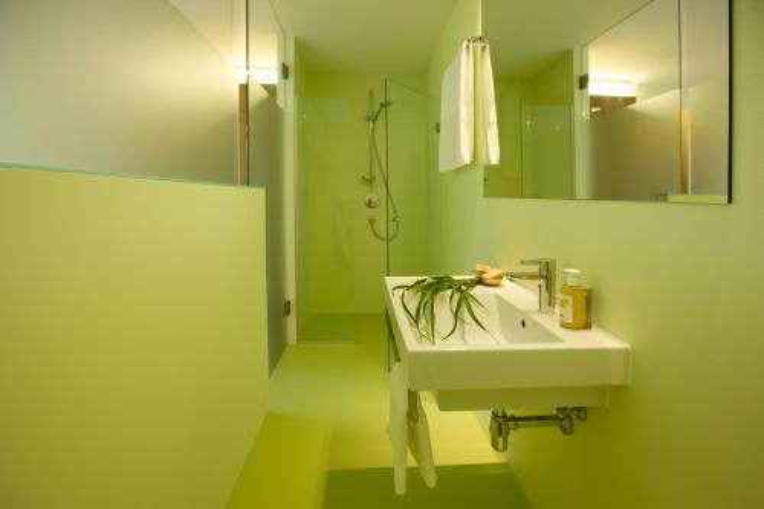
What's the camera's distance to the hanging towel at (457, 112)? 8.4 feet
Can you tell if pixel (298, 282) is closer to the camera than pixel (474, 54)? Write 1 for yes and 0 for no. 0
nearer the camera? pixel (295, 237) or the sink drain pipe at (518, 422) the sink drain pipe at (518, 422)
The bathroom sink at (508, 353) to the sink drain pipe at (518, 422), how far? 1.1 feet
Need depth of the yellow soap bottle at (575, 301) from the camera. 5.2 feet
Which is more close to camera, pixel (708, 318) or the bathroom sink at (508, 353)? pixel (708, 318)
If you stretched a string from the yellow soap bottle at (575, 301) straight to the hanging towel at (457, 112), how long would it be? 3.9 feet
